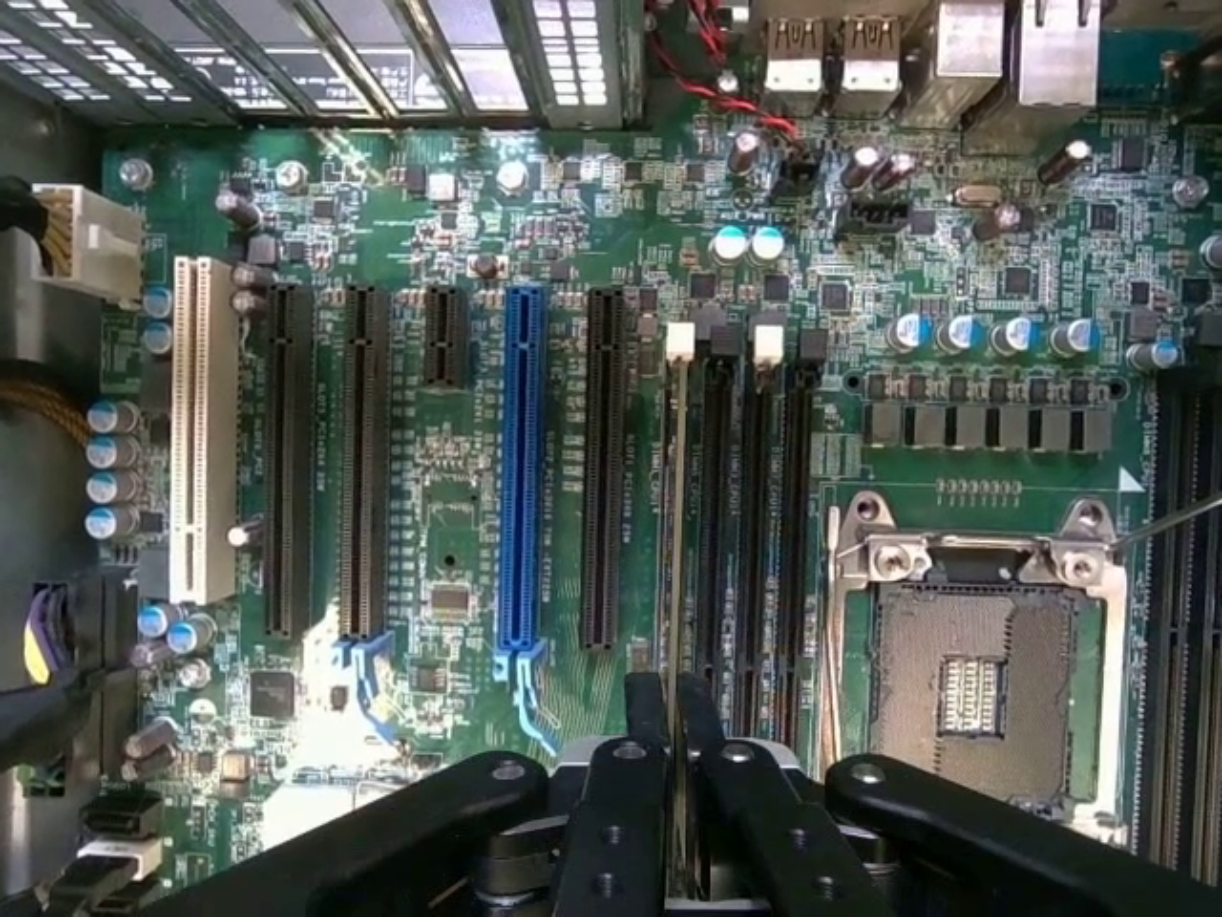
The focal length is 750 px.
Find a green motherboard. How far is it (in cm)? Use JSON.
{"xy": [461, 518], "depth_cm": 19.7}
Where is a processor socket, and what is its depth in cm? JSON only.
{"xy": [972, 669], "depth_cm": 19.0}
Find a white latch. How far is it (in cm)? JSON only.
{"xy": [678, 344], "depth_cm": 17.5}
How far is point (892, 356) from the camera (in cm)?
19.1
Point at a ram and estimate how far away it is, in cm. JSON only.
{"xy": [673, 554], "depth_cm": 19.0}
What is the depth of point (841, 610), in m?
0.19
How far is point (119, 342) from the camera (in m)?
0.20
